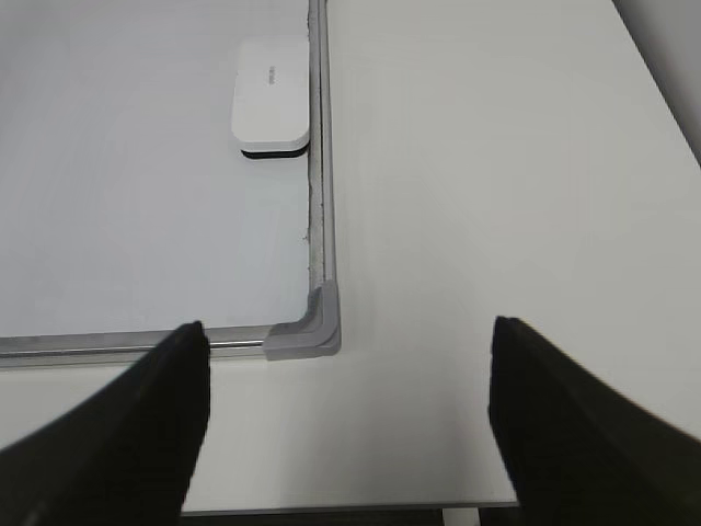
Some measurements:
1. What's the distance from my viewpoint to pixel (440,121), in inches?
18.4 inches.
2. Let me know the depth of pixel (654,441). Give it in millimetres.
74 millimetres.
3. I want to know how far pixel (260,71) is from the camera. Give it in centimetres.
49.4 centimetres.
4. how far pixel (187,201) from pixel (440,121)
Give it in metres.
0.223 metres.
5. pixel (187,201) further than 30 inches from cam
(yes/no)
No.
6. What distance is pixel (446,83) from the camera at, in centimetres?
49.6 centimetres.
